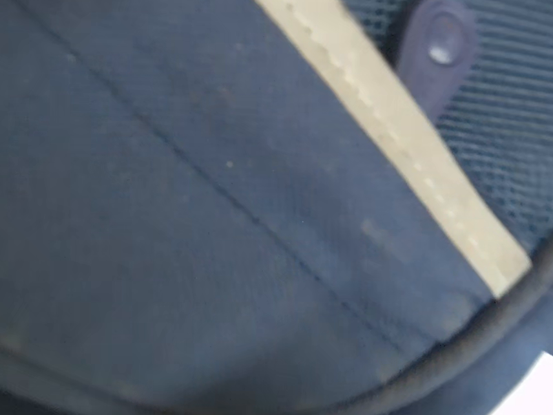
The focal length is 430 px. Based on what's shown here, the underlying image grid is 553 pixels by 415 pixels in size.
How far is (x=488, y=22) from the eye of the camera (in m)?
0.07

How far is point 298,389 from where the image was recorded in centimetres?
7.9

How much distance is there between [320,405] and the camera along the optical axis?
8.0cm

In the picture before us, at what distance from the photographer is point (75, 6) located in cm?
5.4

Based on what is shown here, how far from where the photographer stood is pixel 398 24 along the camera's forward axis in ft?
0.20

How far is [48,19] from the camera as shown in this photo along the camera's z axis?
5.5 cm

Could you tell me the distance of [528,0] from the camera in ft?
0.22

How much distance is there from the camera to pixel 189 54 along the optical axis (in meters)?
0.06
